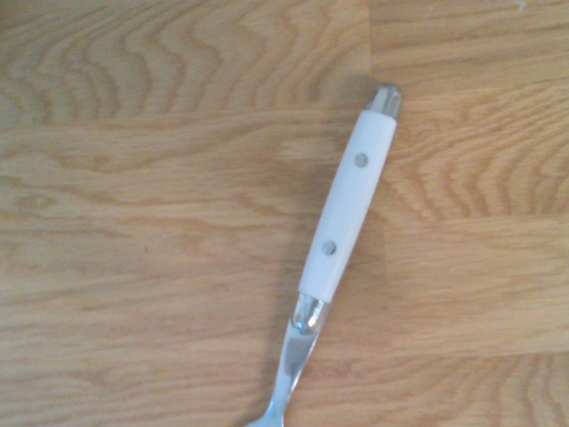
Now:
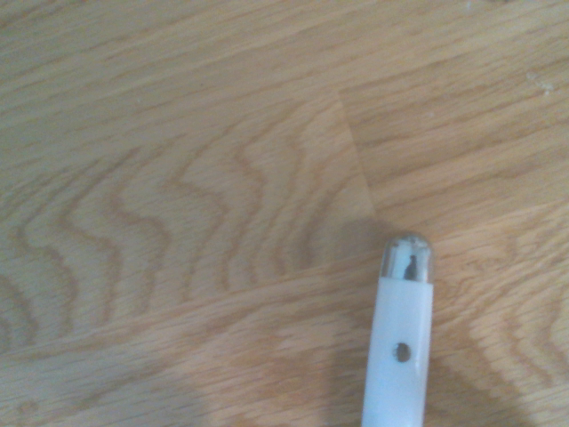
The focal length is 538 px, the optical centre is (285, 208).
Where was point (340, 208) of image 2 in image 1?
[347, 65]
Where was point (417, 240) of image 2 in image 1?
[394, 90]
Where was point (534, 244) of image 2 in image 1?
[483, 115]
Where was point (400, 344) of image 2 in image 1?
[362, 155]
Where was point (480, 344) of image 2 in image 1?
[423, 178]
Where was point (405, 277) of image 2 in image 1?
[379, 111]
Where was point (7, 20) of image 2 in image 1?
out of view
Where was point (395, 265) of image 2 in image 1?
[373, 102]
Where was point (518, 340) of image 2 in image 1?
[452, 180]
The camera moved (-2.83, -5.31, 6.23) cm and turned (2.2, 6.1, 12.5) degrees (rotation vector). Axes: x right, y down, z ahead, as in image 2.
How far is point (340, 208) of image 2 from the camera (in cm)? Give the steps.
Same point in image 1: (347, 65)
Lens distortion: small
With the camera's turn undone = (347, 65) rotated by (-2.2, -6.1, -12.5) degrees = (260, 84)
Disparity in y = 84 - 208 = -124 px
Pixels from centre = 84 - 208 = -124 px
Depth = (focal length * move down - pixels from centre * move ahead) / disparity = (538 * (-5.31) - (-124) * 6.23) / (-124) = (-2856.78 - (-772.52)) / (-124) = -2084.26 / (-124) = 16.8 cm
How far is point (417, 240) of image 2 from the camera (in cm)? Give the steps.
Same point in image 1: (394, 90)
Lens distortion: small
With the camera's turn undone = (394, 90) rotated by (-2.2, -6.1, -12.5) degrees = (310, 99)
Disparity in y = 99 - 240 = -141 px
Pixels from centre = 99 - 208 = -109 px
Depth = (focal length * move down - pixels from centre * move ahead) / disparity = (538 * (-5.31) - (-109) * 6.23) / (-141) = (-2856.78 - (-679.07)) / (-141) = -2177.71 / (-141) = 15.4 cm
